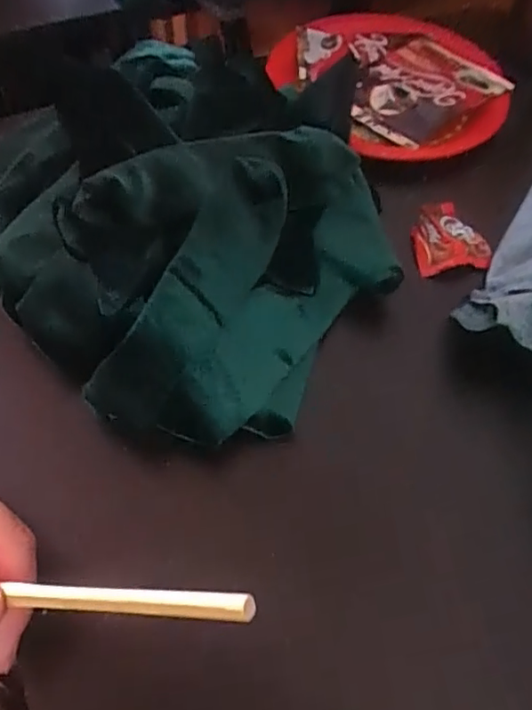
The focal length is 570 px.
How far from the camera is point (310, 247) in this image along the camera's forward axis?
0.29m

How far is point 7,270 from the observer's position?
0.28m

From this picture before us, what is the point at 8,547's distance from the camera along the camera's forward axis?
195mm

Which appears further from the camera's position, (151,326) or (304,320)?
(304,320)

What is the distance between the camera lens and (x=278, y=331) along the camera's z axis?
0.887 feet

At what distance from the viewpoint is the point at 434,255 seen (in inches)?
12.19

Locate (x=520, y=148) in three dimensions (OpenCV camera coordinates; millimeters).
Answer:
(161, -131, 357)

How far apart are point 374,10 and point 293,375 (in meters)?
0.34

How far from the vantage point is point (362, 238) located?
30.7 centimetres

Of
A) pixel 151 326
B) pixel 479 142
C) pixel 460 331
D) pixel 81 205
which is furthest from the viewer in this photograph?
pixel 479 142

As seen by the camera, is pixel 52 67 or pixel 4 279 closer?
pixel 4 279

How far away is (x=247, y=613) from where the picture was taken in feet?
0.44

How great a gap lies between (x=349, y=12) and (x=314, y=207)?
20.9 centimetres

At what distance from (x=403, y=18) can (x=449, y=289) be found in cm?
31.7

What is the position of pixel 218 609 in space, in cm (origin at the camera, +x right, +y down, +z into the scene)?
(-1.1, 6.1, 13.5)

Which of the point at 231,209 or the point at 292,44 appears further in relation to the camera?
the point at 292,44

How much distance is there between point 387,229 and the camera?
32.1 centimetres

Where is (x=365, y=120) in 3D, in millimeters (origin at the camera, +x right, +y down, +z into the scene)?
(66, -155, 373)

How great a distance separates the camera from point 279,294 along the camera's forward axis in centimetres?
27.9

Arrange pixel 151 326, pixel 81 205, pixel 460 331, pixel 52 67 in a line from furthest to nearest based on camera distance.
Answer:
pixel 52 67
pixel 460 331
pixel 81 205
pixel 151 326

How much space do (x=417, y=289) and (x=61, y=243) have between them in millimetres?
185

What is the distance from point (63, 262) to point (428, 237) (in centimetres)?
19.3

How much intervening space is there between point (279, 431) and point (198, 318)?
65 millimetres
